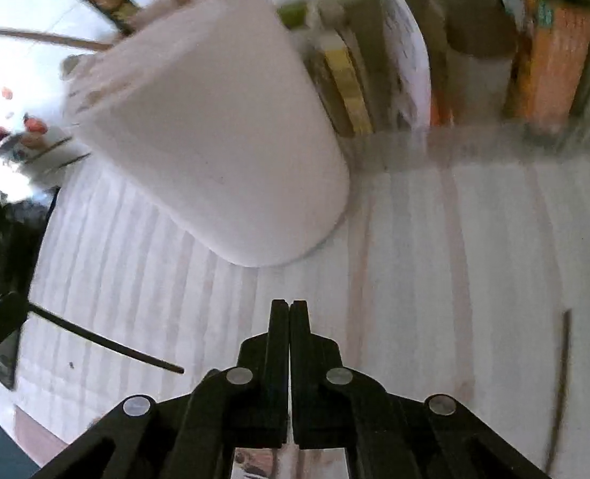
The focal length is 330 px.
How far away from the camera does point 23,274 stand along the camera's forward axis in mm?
445

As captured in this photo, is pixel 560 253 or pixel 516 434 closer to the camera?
pixel 516 434

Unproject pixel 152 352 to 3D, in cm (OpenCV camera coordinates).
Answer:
(-14.1, 11.5, 29.5)

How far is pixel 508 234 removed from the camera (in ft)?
0.735

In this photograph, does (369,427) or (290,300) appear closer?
(369,427)

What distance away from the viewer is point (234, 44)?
140 millimetres

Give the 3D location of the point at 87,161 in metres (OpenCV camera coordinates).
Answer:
(-0.363, -0.132, 0.485)

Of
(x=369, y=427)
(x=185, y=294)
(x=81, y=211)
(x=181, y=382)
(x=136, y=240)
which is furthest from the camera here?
(x=81, y=211)

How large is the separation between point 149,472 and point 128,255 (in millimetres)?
346

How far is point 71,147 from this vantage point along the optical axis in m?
0.489

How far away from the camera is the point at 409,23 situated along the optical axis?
154mm

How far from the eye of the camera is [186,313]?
0.982 ft

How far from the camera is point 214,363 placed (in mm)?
270

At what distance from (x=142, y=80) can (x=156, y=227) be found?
0.847ft

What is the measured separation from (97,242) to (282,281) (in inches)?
10.90

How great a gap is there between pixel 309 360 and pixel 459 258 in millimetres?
191

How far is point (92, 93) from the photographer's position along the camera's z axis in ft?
0.446

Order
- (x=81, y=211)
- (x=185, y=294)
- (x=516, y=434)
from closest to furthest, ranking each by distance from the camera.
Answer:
(x=516, y=434) → (x=185, y=294) → (x=81, y=211)

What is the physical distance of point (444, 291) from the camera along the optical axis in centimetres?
22.9

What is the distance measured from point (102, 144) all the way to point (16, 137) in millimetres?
572

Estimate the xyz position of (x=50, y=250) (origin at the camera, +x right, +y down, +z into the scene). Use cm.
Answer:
(-39.9, 2.4, 43.2)

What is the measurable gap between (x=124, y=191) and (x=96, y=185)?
0.272 feet

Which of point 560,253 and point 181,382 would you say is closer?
point 560,253
